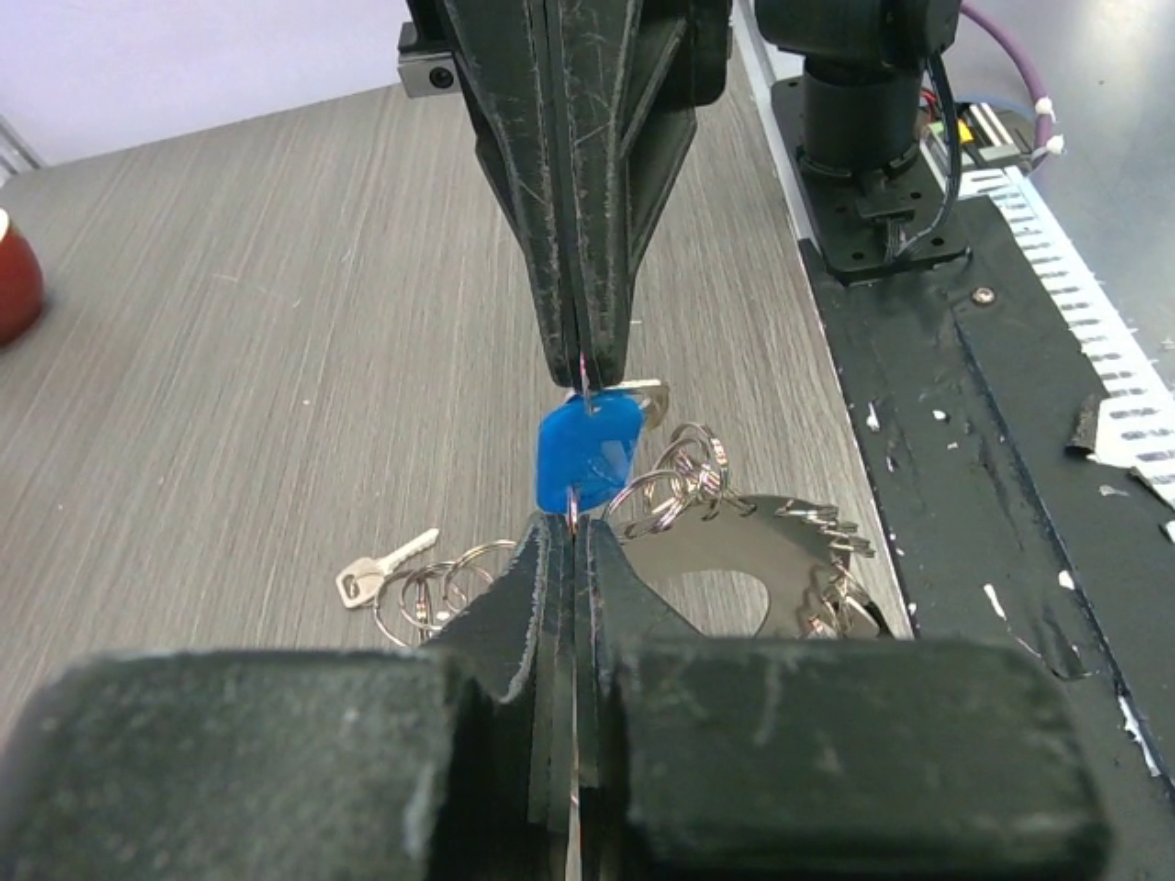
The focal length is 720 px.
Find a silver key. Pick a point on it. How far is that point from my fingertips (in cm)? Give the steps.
Where the fingertips would meet: pixel (572, 532), depth: about 14.9 cm
Silver key: pixel (390, 562), depth: about 33.4 cm
Forward = object depth - fingertip depth = 33.4 - 14.9 = 18.5 cm
Right of the fingertips: about -8.9 cm
Down from the fingertips: about 3.7 cm
Total distance = sqrt(forward^2 + right^2 + down^2) = sqrt(18.5^2 + (-8.9)^2 + 3.7^2) = 20.9 cm
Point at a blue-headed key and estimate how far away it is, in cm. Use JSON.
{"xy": [588, 459], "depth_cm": 14.5}
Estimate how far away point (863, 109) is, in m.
0.371
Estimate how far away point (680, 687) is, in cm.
3.3
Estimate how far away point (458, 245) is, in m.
0.470
